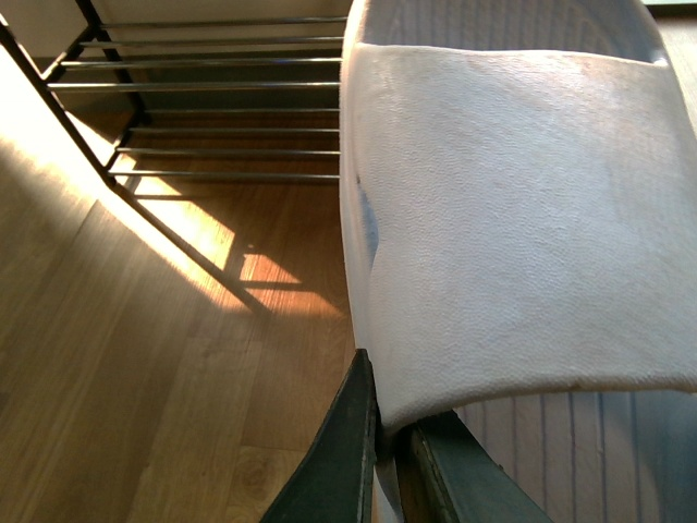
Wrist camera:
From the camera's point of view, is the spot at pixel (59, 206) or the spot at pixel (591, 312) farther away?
the spot at pixel (59, 206)

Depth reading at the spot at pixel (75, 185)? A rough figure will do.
779 mm

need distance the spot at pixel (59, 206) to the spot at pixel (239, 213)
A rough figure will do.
326 mm

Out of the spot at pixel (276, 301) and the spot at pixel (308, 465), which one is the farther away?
the spot at pixel (276, 301)

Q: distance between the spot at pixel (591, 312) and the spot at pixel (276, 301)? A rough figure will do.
569 mm

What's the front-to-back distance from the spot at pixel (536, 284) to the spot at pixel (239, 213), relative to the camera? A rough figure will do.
646 mm

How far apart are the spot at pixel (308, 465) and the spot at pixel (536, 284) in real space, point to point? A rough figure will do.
46 mm

